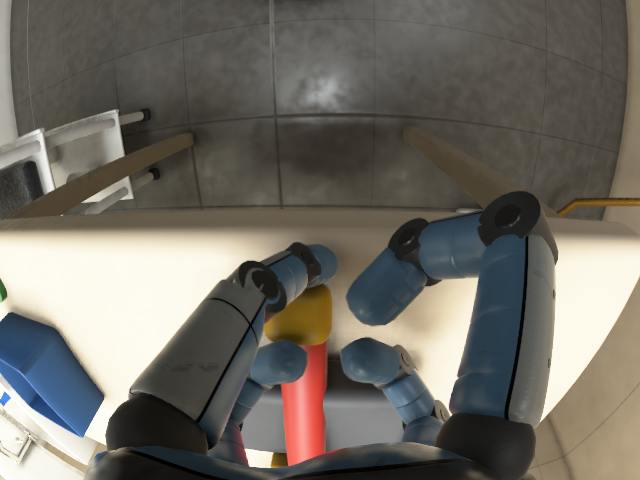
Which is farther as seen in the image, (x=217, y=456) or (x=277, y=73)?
(x=277, y=73)

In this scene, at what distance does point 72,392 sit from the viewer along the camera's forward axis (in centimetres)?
20.7

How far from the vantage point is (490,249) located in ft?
0.195

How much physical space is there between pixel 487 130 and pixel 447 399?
2.947 ft

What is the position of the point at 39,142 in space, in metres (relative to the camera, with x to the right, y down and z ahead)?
(-0.624, -0.217, 0.432)

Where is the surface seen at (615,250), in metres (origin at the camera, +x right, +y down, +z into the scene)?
(0.200, 0.007, 0.132)

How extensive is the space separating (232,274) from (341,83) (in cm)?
86.3

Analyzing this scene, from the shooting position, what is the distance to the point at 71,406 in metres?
0.200

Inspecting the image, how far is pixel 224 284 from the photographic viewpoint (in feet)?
0.248

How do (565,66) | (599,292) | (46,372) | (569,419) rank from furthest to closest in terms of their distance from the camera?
(569,419) > (565,66) > (46,372) > (599,292)

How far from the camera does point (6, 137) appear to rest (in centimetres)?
81.0

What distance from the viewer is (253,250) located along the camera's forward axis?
14.8cm

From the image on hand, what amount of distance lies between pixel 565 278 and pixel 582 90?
1.119 meters

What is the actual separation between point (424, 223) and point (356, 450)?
0.071 m

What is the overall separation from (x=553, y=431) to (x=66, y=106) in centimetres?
276.6

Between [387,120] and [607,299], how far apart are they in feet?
2.635

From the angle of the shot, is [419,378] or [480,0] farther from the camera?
[480,0]

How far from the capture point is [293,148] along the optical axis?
0.903m

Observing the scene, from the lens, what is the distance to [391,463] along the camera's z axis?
2.5cm

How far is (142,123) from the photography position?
87.7cm

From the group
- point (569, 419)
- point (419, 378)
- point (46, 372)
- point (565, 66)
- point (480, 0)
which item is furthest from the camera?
point (569, 419)

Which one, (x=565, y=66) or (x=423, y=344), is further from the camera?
(x=565, y=66)

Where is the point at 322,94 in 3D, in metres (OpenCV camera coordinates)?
(0.007, -0.432, 0.818)
